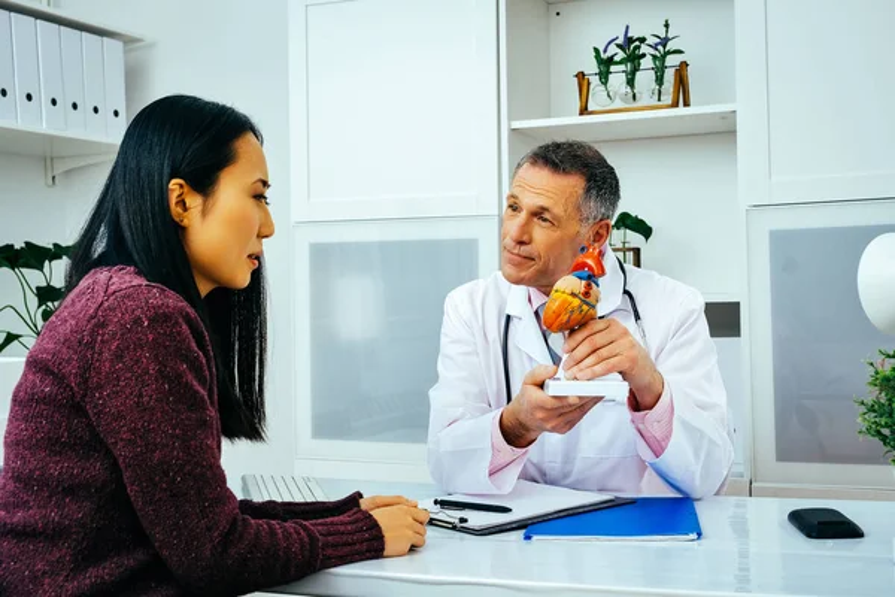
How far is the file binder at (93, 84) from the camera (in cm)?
321.1
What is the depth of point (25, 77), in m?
2.957
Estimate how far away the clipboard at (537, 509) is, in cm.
145.3
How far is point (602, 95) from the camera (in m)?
2.859
